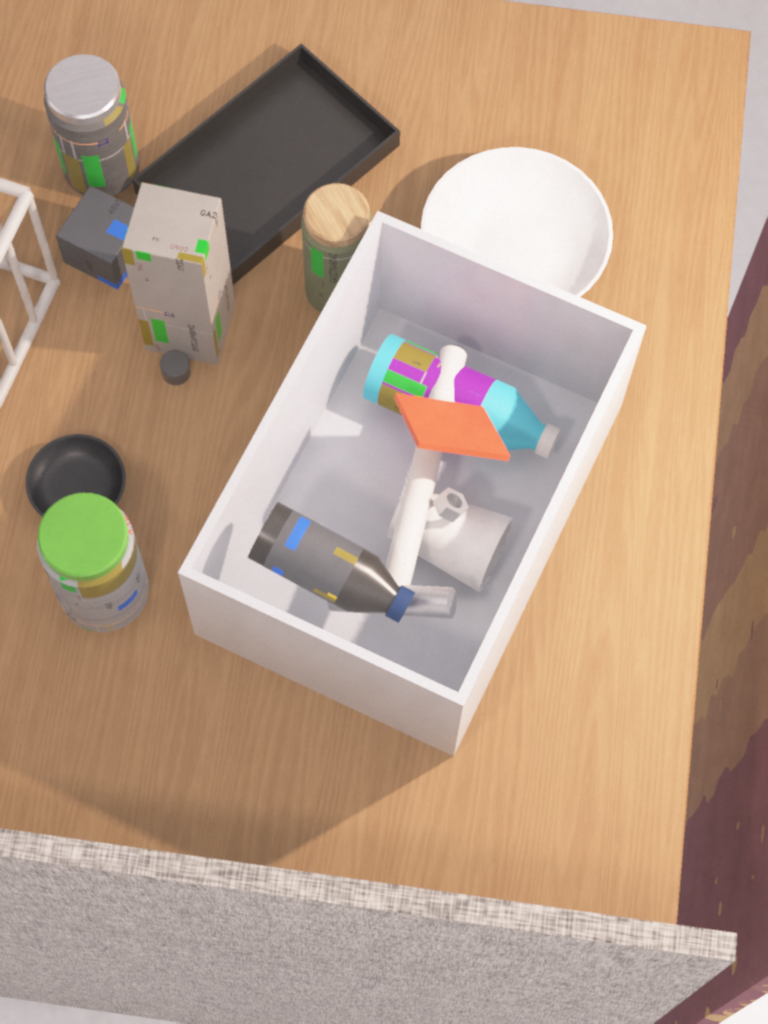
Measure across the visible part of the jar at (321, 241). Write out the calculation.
Physical span ~ 5.1 cm
Endpoints: (302, 231), (351, 258)
Span in pixels = sqrt((351 - 302)**2 + (258 - 231)**2) = 56 px
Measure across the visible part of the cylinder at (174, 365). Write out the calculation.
Physical span ~ 3.2 cm
Endpoints: (172, 351), (178, 384)
Span in pixels = sqrt((178 - 172)**2 + (384 - 351)**2) = 34 px
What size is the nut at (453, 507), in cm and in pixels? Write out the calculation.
Physical span ~ 2.7 cm
Endpoints: (440, 494), (461, 515)
Span in pixels = sqrt((461 - 440)**2 + (515 - 494)**2) = 30 px
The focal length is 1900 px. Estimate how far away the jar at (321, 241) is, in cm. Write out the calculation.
Distance from the camera = focal length * physical span / span in pixels = 1900 * 5.1 / 56 = 173.0 cm
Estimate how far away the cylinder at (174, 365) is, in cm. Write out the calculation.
Distance from the camera = focal length * physical span / span in pixels = 1900 * 3.2 / 34 = 178.8 cm
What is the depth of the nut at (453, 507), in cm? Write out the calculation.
Distance from the camera = focal length * physical span / span in pixels = 1900 * 2.7 / 30 = 171.0 cm
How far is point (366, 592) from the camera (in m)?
1.592
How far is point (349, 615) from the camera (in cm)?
173.8
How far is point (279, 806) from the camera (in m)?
1.677
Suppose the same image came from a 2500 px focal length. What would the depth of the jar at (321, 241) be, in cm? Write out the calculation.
Distance from the camera = focal length * physical span / span in pixels = 2500 * 5.1 / 56 = 227.7 cm
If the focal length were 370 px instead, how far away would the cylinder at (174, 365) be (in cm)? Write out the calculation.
Distance from the camera = focal length * physical span / span in pixels = 370 * 3.2 / 34 = 34.8 cm
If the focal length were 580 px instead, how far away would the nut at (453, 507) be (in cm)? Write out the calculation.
Distance from the camera = focal length * physical span / span in pixels = 580 * 2.7 / 30 = 52.2 cm
